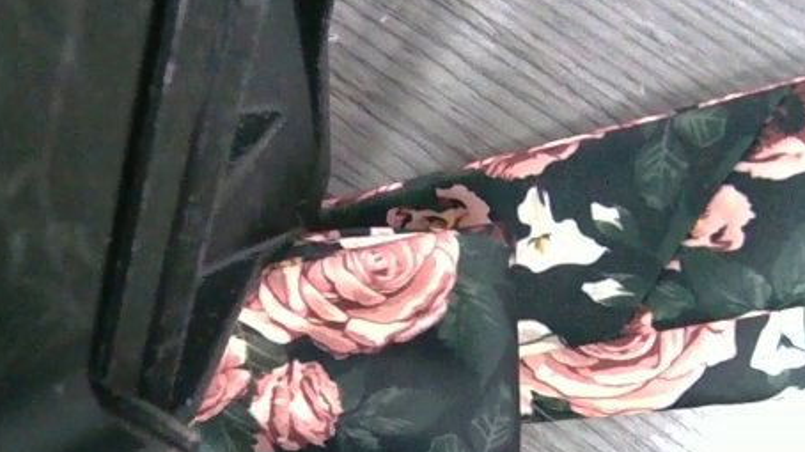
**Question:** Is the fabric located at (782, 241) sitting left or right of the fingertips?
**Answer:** right

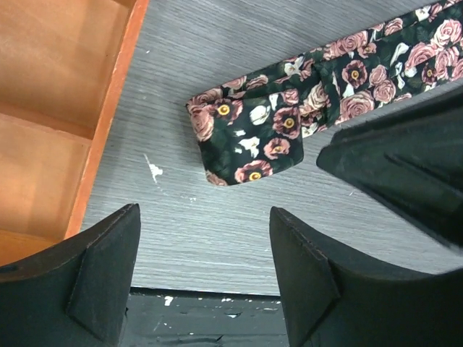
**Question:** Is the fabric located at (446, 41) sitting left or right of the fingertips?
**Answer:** right

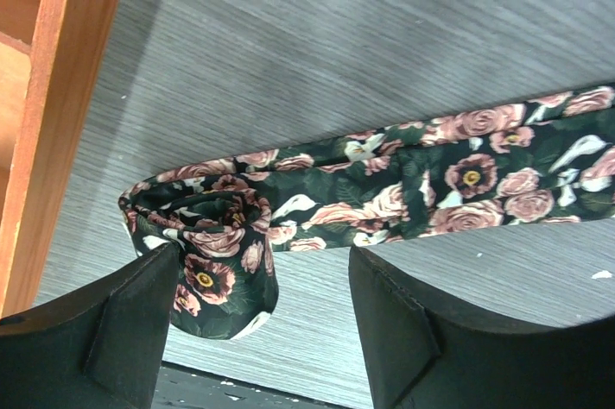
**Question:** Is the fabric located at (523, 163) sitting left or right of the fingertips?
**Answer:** right

